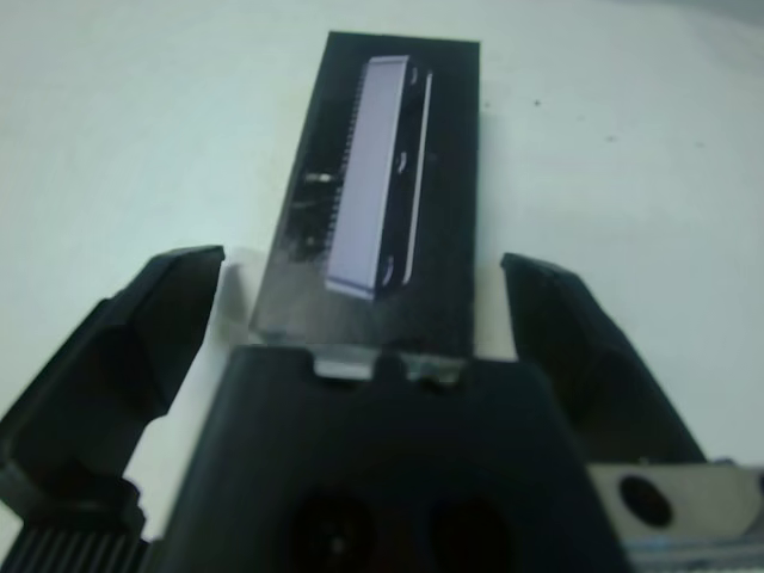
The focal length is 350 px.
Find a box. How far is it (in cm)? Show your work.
Location: (370, 271)
Edges: (288, 191), (474, 202)
Size in the image = √((474 - 288)² + (202 - 191)²) = 186 px
Actual size ≈ 5.5 cm
Distance = focal length · actual size / size in the image = 350 · 5.5 / 186 = 10.3 cm
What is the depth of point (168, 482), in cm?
9.9
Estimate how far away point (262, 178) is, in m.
0.142
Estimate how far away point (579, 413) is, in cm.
7.2
